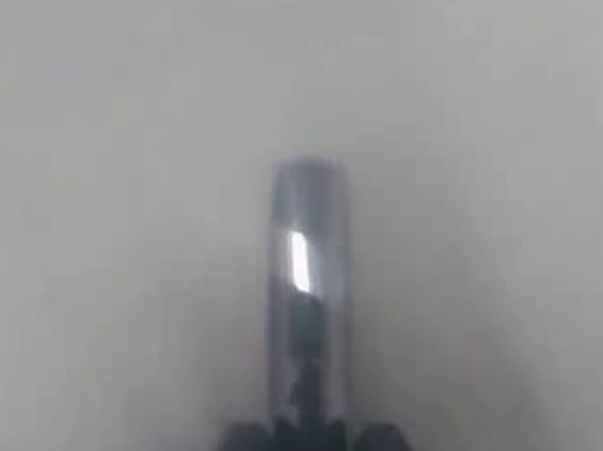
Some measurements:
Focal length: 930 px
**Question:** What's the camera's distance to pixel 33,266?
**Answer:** I'd estimate 13.6 centimeters.

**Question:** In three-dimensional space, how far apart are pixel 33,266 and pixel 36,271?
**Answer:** That's roughly 0.1 centimeters.

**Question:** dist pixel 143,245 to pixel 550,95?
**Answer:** 6.3 centimeters or so.

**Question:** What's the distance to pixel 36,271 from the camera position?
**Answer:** It's roughly 13.6 centimeters from the lens.

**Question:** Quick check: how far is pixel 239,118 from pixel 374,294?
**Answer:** Roughly 3.2 centimeters.

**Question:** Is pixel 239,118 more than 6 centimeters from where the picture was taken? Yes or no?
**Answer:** Yes

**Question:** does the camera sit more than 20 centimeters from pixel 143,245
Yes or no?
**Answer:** No

